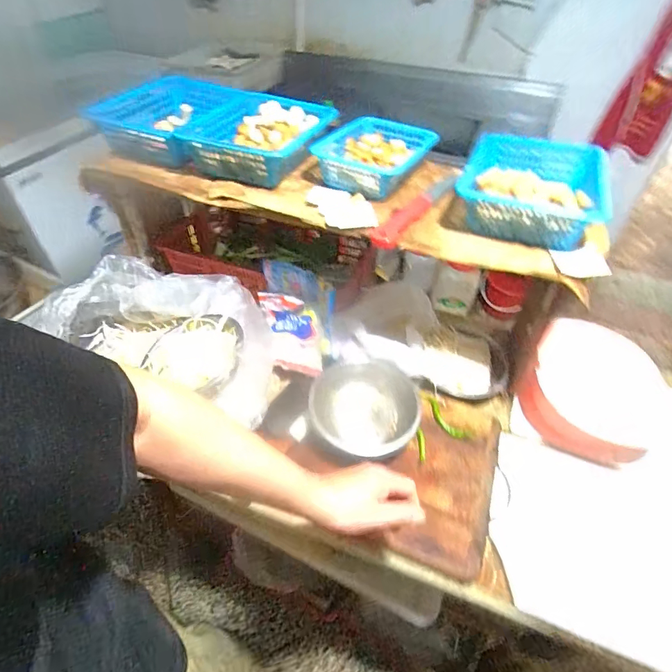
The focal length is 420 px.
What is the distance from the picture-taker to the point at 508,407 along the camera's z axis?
0.80 metres

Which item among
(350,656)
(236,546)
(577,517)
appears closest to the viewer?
(577,517)

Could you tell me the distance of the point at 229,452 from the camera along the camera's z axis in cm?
42.5

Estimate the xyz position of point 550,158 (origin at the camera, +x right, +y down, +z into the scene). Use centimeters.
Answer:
(37.2, -30.8, 72.1)

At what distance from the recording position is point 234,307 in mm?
772

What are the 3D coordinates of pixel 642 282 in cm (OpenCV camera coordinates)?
(159.1, -27.6, 215.7)

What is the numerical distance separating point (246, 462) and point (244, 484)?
0.87 inches

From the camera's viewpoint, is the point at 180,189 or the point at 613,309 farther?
the point at 613,309

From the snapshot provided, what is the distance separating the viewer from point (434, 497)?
25.99 inches

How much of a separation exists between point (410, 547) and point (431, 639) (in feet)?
2.14

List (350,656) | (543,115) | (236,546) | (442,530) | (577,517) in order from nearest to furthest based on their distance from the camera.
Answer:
(442,530) → (577,517) → (350,656) → (236,546) → (543,115)

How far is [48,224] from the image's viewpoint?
152.9 centimetres

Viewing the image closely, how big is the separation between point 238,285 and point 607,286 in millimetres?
2167

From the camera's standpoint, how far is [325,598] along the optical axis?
1153 millimetres

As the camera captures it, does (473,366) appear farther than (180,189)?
Yes

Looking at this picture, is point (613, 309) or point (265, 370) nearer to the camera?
point (265, 370)

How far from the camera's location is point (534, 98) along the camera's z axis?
164.7 centimetres

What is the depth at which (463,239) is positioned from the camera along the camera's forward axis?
621 mm

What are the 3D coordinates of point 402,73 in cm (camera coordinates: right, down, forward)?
(27.0, -106.6, 169.0)

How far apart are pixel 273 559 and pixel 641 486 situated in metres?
0.95

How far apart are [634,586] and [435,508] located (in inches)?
12.00

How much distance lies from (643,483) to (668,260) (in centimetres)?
190.0

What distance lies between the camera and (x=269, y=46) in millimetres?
1799
